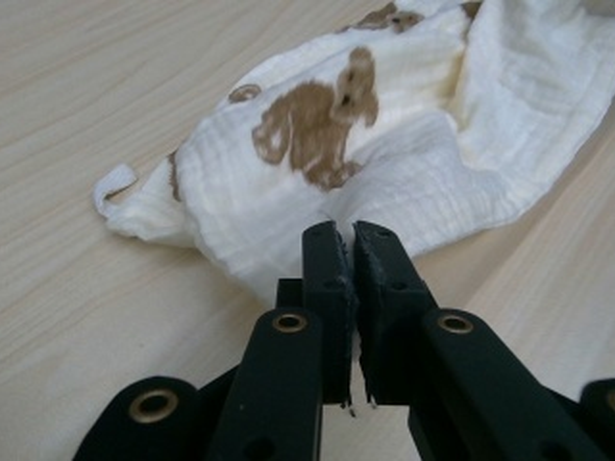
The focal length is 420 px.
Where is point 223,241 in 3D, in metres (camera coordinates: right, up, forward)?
(-0.031, -0.004, 0.153)

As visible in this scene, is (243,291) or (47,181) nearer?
(243,291)

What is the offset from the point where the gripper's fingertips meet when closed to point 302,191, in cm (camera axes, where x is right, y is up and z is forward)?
(-1.2, 2.4, 5.8)

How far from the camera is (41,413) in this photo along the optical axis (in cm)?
14.5

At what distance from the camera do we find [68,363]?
0.154 m

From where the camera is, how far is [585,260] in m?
0.190

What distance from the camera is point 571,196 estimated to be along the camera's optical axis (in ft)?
0.685

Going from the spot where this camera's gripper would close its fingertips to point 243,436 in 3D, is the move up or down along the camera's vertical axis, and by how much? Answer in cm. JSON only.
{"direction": "down", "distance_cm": 1.7}

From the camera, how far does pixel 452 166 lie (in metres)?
0.175

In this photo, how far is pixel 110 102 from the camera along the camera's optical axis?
223 millimetres

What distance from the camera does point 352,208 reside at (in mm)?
150

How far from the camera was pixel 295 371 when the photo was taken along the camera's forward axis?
6.1 cm

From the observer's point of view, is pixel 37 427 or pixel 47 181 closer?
pixel 37 427

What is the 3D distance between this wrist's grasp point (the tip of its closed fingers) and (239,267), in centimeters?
4.8

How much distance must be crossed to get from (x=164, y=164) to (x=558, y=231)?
18.9 centimetres

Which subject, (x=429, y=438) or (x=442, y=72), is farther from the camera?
(x=442, y=72)

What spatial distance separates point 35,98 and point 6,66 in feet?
0.112

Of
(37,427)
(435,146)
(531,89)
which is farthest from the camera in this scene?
(531,89)

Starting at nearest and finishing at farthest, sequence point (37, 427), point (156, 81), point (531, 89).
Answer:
1. point (37, 427)
2. point (531, 89)
3. point (156, 81)

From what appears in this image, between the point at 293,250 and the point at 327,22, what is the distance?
0.632ft

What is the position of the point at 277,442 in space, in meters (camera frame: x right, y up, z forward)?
(-0.003, -0.025, 0.048)

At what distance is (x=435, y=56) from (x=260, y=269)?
0.147 m

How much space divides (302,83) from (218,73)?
0.265 feet

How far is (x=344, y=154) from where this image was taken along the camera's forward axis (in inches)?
7.29

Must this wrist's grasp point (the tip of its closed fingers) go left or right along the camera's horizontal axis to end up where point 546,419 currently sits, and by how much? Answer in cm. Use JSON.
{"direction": "right", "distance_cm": 1.9}

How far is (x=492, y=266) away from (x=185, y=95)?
0.181 metres

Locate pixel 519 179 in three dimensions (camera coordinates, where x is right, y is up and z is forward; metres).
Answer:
(0.100, 0.024, 0.196)
